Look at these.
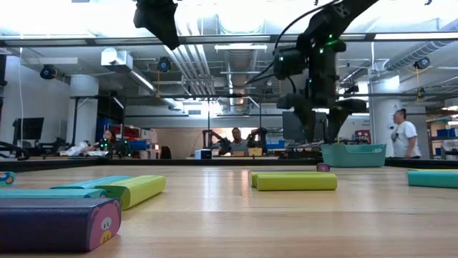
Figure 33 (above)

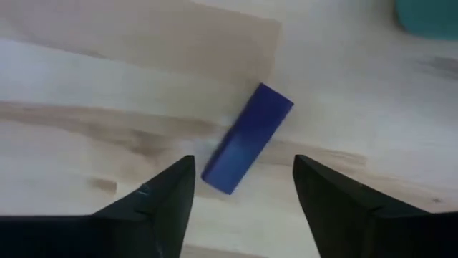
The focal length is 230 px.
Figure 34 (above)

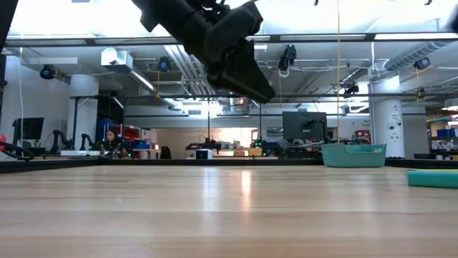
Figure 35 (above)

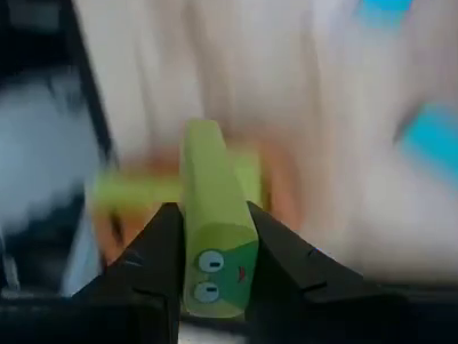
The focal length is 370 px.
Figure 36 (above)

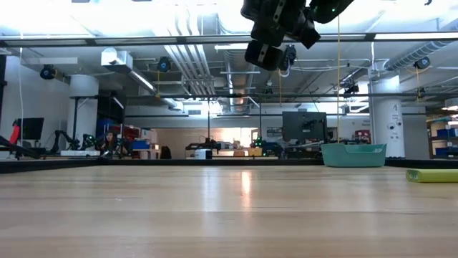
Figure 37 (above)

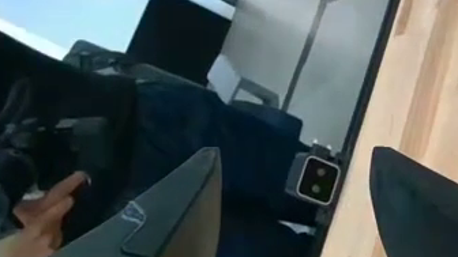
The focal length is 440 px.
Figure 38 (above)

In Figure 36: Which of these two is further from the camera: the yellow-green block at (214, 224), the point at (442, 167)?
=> point at (442, 167)
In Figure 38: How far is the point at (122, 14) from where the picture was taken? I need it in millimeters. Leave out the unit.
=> 3607
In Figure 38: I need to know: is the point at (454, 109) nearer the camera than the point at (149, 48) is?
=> Yes
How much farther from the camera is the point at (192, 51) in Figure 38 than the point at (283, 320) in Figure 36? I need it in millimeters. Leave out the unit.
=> 3684
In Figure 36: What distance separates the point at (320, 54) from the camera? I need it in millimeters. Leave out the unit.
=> 245
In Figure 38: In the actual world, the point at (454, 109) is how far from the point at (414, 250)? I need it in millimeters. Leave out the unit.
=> 341
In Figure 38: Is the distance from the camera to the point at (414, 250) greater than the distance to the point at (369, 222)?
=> No
